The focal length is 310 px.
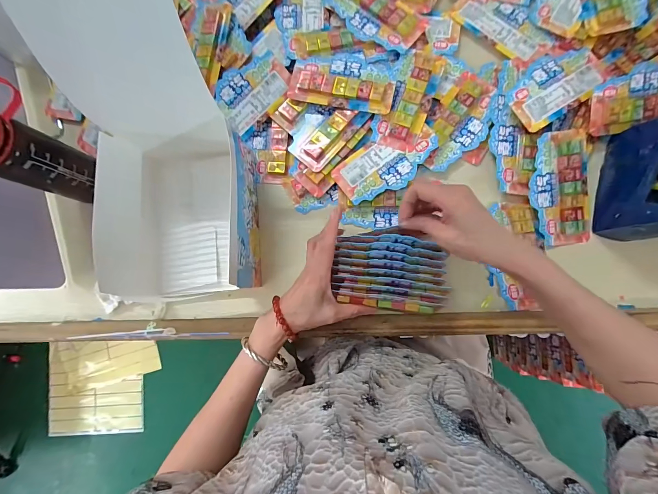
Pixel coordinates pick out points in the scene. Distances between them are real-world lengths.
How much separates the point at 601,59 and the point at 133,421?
4.968 feet

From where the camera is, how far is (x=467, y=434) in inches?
9.20

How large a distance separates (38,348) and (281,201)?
1.32m

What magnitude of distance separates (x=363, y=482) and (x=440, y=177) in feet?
1.20

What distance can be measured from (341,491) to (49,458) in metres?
1.59

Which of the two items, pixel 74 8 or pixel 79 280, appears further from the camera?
pixel 79 280

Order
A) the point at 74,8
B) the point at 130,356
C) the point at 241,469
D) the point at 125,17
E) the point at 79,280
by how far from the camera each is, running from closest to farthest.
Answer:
the point at 241,469, the point at 74,8, the point at 125,17, the point at 79,280, the point at 130,356

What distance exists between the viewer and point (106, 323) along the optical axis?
454 mm

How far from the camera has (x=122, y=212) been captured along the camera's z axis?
0.38 metres

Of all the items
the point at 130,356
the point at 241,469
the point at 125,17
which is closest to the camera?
the point at 241,469

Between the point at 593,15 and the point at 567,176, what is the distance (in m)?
0.23

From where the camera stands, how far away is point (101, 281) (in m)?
0.35

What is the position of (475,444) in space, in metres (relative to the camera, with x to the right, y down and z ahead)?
(0.107, 0.143, 0.222)

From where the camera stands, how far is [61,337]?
0.45 meters

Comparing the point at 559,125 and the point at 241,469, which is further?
the point at 559,125

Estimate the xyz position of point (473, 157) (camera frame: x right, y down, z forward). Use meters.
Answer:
(0.203, -0.126, 0.429)

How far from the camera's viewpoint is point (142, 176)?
0.42 m

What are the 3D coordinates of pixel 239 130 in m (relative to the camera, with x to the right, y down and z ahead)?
(-0.132, -0.171, 0.450)

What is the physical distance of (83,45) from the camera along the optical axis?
34.4 cm

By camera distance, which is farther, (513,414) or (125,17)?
(125,17)

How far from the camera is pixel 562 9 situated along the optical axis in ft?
1.40

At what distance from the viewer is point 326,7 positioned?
0.46 meters

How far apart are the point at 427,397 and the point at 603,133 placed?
0.41 meters
